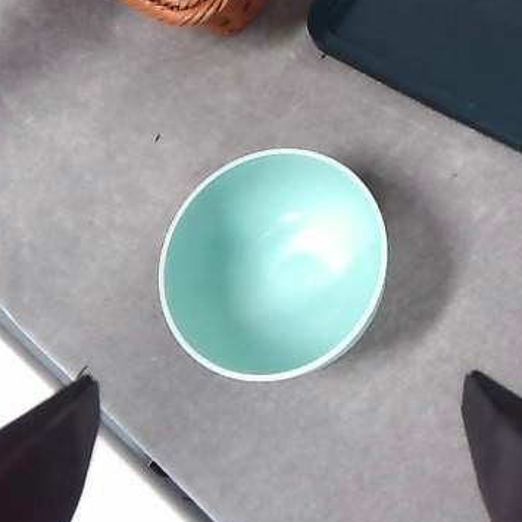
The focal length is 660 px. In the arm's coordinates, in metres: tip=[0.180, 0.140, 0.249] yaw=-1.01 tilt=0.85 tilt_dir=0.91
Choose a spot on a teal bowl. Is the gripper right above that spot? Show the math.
Teal bowl: at (272, 261)
Spot straight below the gripper: (452, 478)
Error right in the image ~ -0.088 m
Error up in the image ~ 0.116 m
Image right, in the arm's axes = (cos(yaw), sin(yaw)) = (cos(-1.01), sin(-1.01)) = (0.532, -0.847)
Image up, in the arm's axes = (-sin(yaw), cos(yaw)) = (0.847, 0.532)
Move = error right * image right + error up * image up = -0.088 * (0.532, -0.847) + 0.116 * (0.847, 0.532) = (0.051, 0.136) m
Target = tip + move = (0.180, 0.140) + (0.051, 0.136) = (0.231, 0.276) m
Length of the move = sqrt(0.051**2 + 0.136**2) = 0.145 m
Lined up (within 0.02 m)? 0.145 >= 0.02, so no
